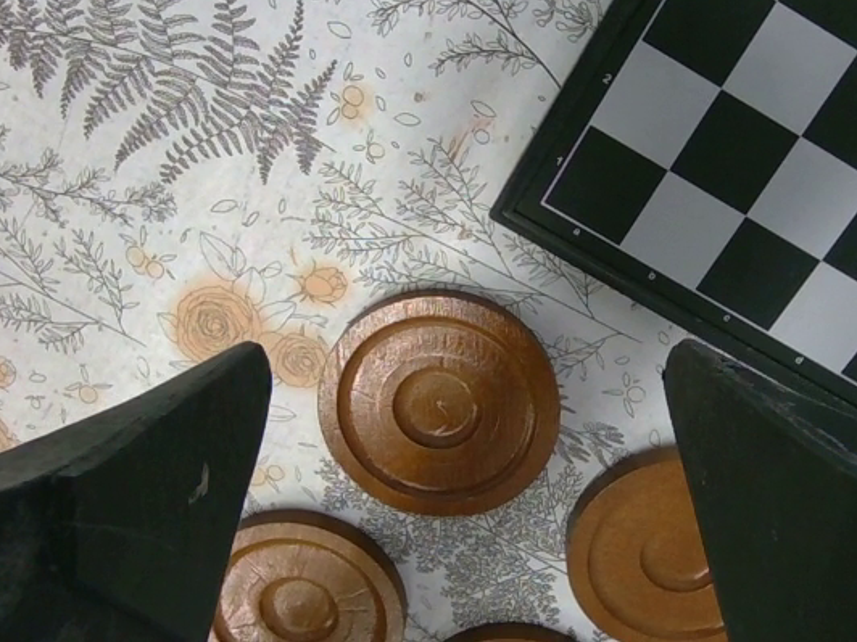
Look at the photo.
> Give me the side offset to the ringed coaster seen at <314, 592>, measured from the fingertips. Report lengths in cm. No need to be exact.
About 8 centimeters left, I think.
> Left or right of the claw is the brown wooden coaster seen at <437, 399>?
Should be left.
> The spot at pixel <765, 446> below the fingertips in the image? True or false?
True.
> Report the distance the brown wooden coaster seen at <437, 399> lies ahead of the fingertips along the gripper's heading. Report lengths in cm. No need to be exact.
8 centimeters in the pointing direction.
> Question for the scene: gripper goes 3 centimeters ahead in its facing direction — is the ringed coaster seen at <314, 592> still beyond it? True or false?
False
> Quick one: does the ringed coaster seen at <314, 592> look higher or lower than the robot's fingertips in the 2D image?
The ringed coaster seen at <314, 592> is lower in the 2D image.
